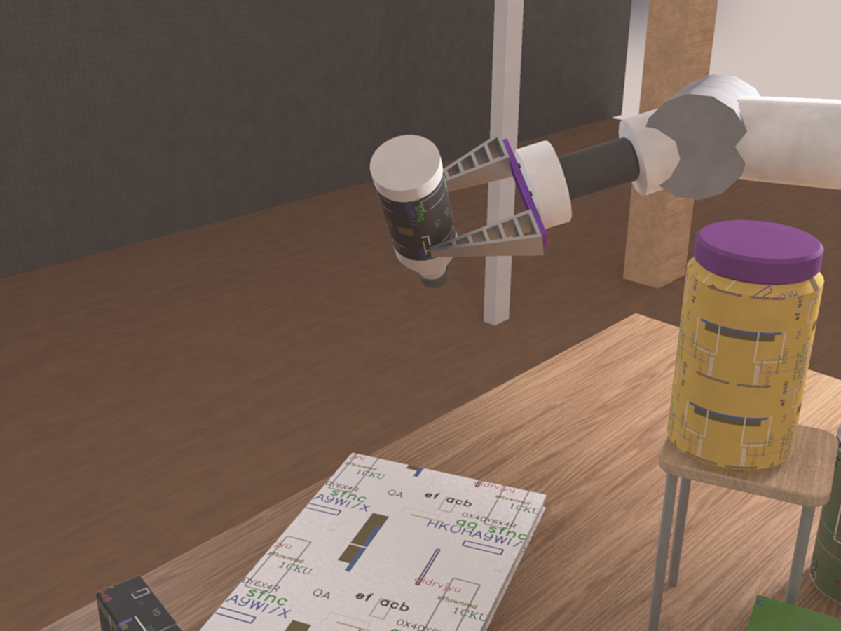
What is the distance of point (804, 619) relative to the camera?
1.879ft

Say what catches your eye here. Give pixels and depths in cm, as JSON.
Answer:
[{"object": "bottle", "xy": [415, 204], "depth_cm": 85.2}]

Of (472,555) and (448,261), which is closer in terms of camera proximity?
(472,555)

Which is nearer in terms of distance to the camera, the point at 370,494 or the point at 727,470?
the point at 727,470

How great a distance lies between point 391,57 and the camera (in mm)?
4431

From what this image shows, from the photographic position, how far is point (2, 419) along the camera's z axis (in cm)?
258.8

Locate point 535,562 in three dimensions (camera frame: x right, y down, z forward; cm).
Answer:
(8.4, 17.9, 73.7)

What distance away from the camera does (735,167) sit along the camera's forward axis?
0.87 m

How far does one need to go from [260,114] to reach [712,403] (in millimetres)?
3644

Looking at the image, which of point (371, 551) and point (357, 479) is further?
point (357, 479)

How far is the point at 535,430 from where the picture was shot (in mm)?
910

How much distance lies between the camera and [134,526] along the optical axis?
2.17m

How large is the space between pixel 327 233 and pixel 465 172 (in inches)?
118.42

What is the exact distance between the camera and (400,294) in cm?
335.9

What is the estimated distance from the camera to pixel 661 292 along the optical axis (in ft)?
11.13

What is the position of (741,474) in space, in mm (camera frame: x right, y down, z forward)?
(186, 92, 588)

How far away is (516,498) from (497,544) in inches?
2.41

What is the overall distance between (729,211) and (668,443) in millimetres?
3790
